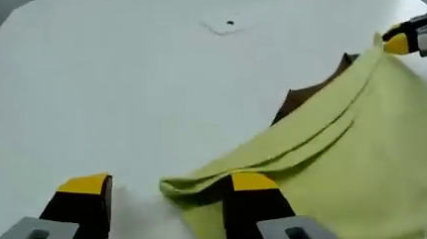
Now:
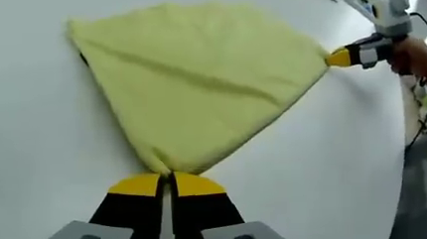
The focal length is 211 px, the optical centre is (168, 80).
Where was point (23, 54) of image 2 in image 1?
hidden
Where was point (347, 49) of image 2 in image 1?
moved
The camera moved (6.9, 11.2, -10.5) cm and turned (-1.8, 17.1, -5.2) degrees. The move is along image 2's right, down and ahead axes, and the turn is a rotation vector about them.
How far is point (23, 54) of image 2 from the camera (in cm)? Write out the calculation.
Same point in image 1: hidden, so can't triangulate
Depth by eye ≈ 20.0 cm
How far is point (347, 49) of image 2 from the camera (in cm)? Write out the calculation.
Same point in image 1: it moved, so can't triangulate
Depth by eye ≈ 24.7 cm
